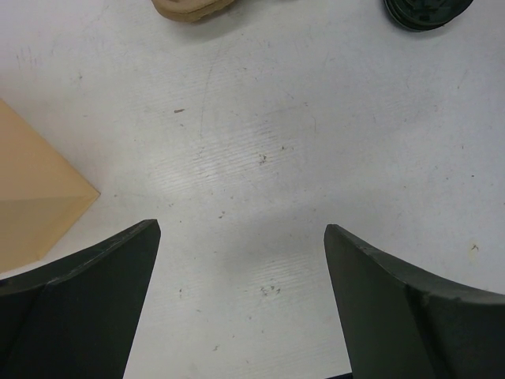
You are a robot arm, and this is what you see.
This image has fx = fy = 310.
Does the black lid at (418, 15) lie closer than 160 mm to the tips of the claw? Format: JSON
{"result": false}

